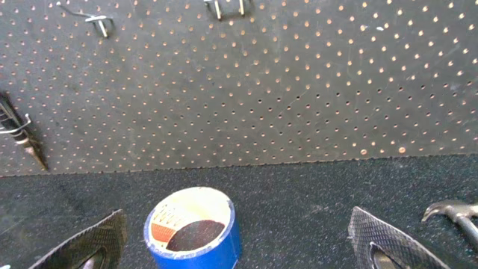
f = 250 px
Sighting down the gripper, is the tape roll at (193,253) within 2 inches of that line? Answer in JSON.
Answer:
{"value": false}
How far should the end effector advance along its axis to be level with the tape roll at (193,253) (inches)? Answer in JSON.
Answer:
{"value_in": 2.4}
